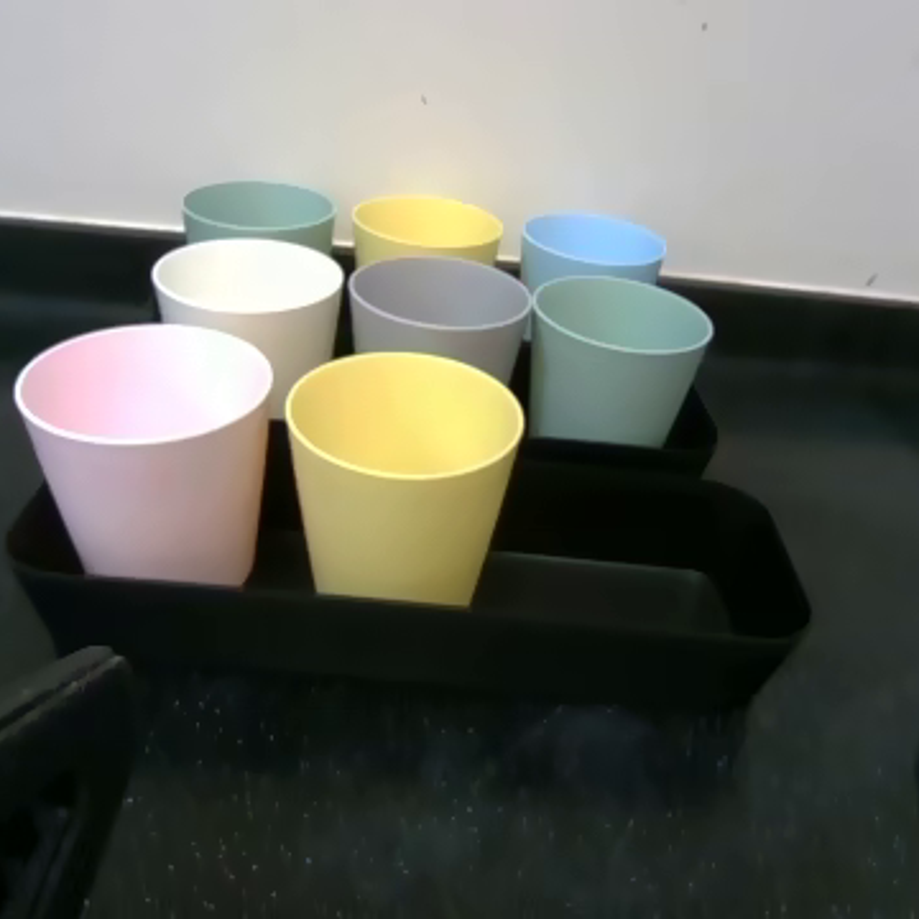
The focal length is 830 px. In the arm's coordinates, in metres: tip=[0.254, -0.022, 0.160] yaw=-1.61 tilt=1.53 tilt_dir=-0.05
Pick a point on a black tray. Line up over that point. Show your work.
Black tray: at (450, 636)
Spot straight below the gripper: below the image
Error right in the image ≈ -0.007 m
Error up in the image ≈ 0.132 m
Image right, in the arm's axes = (cos(yaw), sin(yaw)) = (cos(-1.61), sin(-1.61)) = (-0.039, -0.999)
Image up, in the arm's axes = (-sin(yaw), cos(yaw)) = (0.999, -0.039)
Move = error right · image right + error up · image up = -0.007 · (-0.039, -0.999) + 0.132 · (0.999, -0.039) = (0.132, 0.002) m
New position = tip + move = (0.254, -0.022) + (0.132, 0.002) = (0.386, -0.020) m
Length of the move = √(0.132² + 0.002²) = 0.132 m
Lined up before the move (within 0.02 m)? 0.132 ≥ 0.02, so no
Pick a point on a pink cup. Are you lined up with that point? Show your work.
Pink cup: at (146, 458)
Spot straight below the gripper: below the image
Error right in the image ≈ -0.098 m
Error up in the image ≈ 0.129 m
Image right, in the arm's axes = (cos(yaw), sin(yaw)) = (cos(-1.61), sin(-1.61)) = (-0.039, -0.999)
Image up, in the arm's axes = (-sin(yaw), cos(yaw)) = (0.999, -0.039)
Move = error right · image right + error up · image up = -0.098 · (-0.039, -0.999) + 0.129 · (0.999, -0.039) = (0.133, 0.093) m
New position = tip + move = (0.254, -0.022) + (0.133, 0.093) = (0.387, 0.071) m
Length of the move = √(0.133² + 0.093²) = 0.162 m
Lined up (within 0.02 m)? 0.162 ≥ 0.02, so no
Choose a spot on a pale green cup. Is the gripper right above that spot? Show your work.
Pale green cup: at (619, 358)
Spot straight below the gripper: below the image
Error right in the image ≈ 0.041 m
Error up in the image ≈ 0.232 m
Image right, in the arm's axes = (cos(yaw), sin(yaw)) = (cos(-1.61), sin(-1.61)) = (-0.039, -0.999)
Image up, in the arm's axes = (-sin(yaw), cos(yaw)) = (0.999, -0.039)
Move = error right · image right + error up · image up = 0.041 · (-0.039, -0.999) + 0.232 · (0.999, -0.039) = (0.230, -0.050) m
New position = tip + move = (0.254, -0.022) + (0.230, -0.050) = (0.484, -0.072) m
Length of the move = √(0.230² + (-0.050)²) = 0.235 m
Lined up (within 0.02 m)? 0.235 ≥ 0.02, so no
